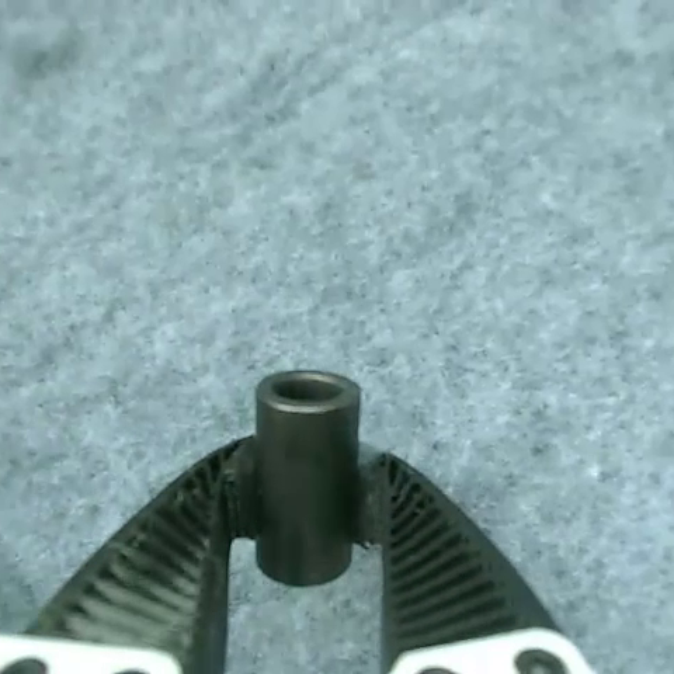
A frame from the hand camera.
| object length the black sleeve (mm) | 39 |
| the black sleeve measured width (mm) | 19 |
